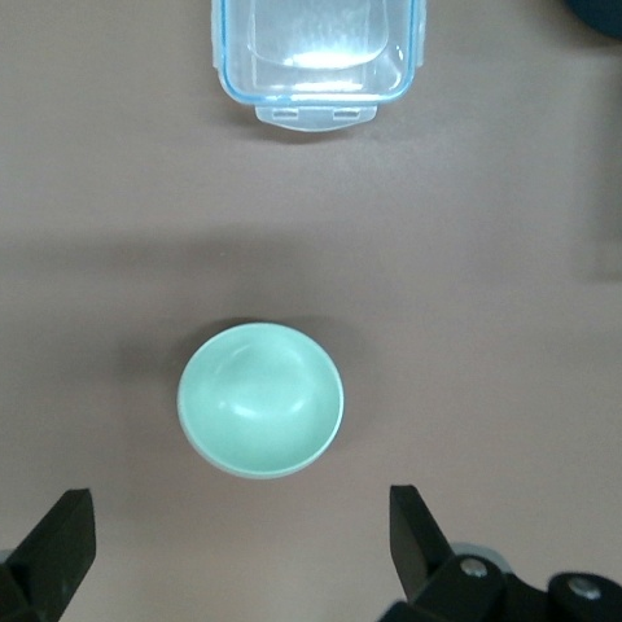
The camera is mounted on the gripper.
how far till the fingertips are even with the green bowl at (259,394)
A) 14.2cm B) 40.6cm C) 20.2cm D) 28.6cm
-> D) 28.6cm
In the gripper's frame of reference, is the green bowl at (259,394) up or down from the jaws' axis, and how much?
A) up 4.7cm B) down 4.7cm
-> B) down 4.7cm
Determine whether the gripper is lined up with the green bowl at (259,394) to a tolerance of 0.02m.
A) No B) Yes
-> A) No
